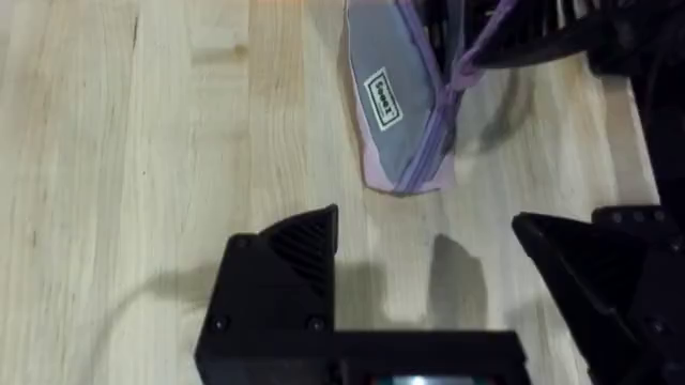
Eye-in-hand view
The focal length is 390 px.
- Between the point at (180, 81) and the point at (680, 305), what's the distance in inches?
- Roughly 13.2 inches.
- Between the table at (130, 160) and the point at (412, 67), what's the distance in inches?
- Roughly 8.6 inches.
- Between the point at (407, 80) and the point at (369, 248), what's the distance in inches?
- Roughly 5.0 inches.
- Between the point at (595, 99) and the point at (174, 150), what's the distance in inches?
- Roughly 14.9 inches.
